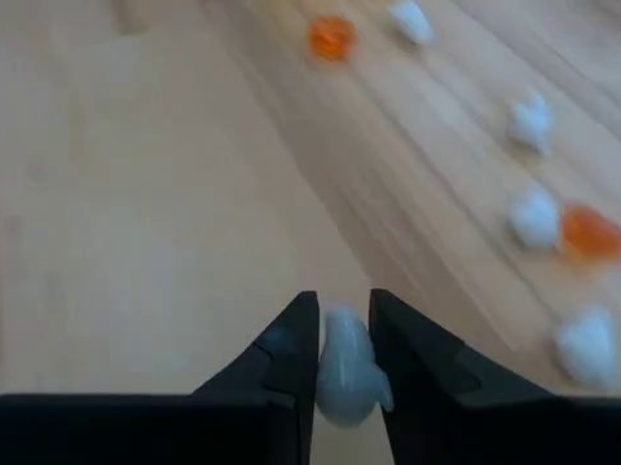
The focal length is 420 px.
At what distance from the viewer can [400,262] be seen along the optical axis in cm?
14.9

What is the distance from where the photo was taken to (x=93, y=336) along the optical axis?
12.3cm

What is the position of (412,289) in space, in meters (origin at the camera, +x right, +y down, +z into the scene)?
(0.035, 0.020, 0.144)

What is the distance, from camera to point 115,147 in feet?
0.533

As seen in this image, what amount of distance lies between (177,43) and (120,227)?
106 mm

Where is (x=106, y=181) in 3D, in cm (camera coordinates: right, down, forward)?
(-7.6, -1.9, 15.3)

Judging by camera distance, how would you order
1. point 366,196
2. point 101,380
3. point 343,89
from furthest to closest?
point 343,89 > point 366,196 > point 101,380

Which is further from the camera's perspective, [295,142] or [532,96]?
[532,96]

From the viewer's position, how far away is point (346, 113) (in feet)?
0.614

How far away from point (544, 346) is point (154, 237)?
0.444 ft

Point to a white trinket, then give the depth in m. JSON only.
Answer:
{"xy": [346, 368], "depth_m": 0.089}

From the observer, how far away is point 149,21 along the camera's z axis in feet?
0.679

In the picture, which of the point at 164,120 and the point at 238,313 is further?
the point at 164,120

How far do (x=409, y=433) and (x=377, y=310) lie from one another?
0.026 metres

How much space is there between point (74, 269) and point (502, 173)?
0.168 m

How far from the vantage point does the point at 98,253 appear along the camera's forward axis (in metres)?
0.138

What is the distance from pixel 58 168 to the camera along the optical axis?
0.154 m

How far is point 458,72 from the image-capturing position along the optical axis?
21.1 centimetres
